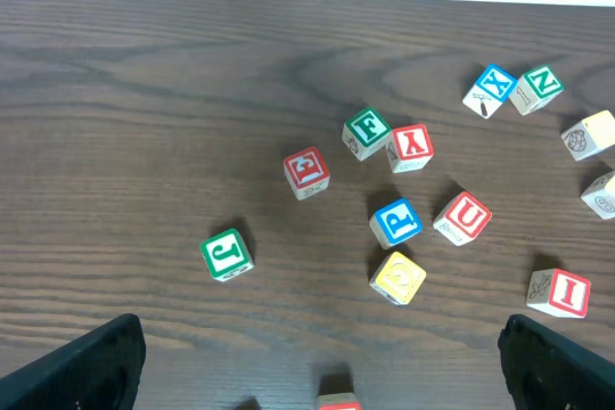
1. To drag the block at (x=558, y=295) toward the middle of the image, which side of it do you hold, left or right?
left
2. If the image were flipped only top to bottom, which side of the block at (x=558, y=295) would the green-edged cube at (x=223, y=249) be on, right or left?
left
